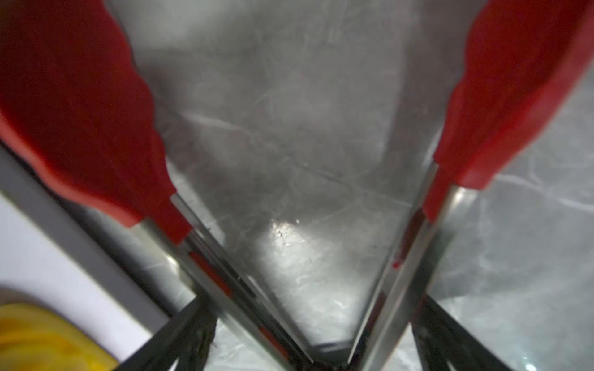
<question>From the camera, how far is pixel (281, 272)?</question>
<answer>approx. 9.5 cm</answer>
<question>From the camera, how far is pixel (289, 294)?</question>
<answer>approx. 10.0 cm</answer>
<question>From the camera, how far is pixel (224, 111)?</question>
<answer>approx. 7.0 cm</answer>
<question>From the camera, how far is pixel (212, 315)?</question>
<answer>approx. 8.8 cm</answer>
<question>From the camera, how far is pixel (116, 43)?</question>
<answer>approx. 6.1 cm</answer>
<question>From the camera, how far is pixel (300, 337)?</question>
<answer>approx. 11.1 cm</answer>
